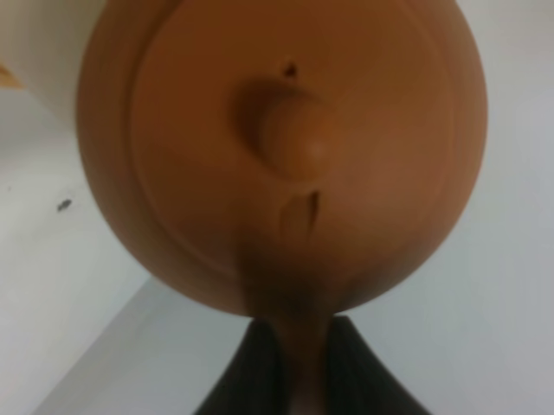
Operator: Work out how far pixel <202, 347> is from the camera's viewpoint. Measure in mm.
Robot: approximately 481 millimetres
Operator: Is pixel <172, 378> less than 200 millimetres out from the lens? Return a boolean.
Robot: false
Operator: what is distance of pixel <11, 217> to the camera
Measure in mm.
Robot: approximately 226 millimetres
